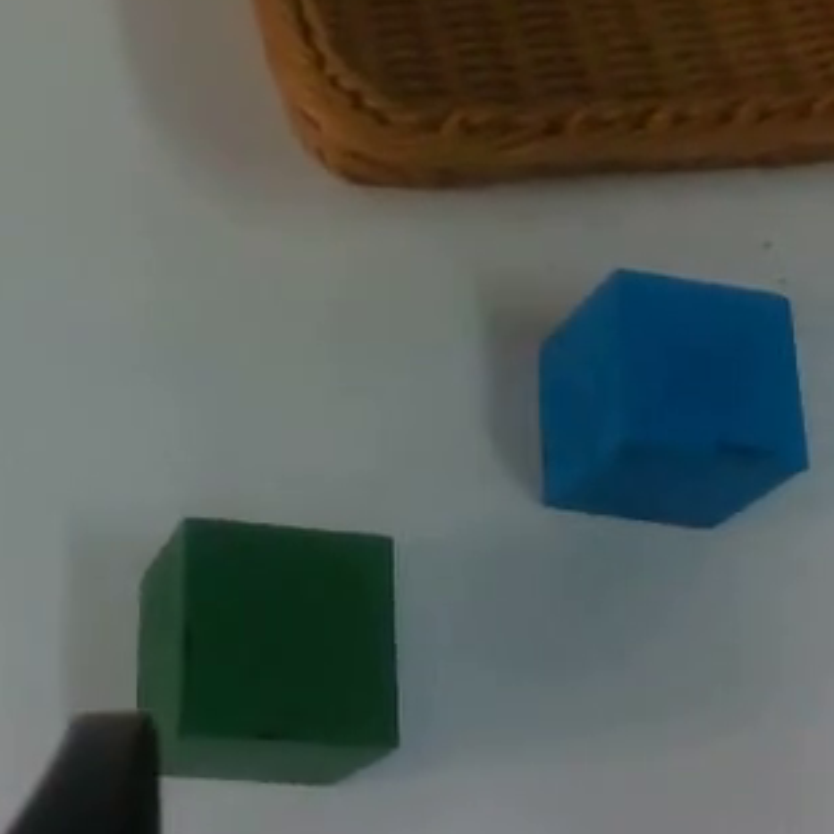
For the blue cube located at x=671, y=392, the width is 6.7 cm.
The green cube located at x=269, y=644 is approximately 6.1 cm in width.
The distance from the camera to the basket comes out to 40.7 cm.
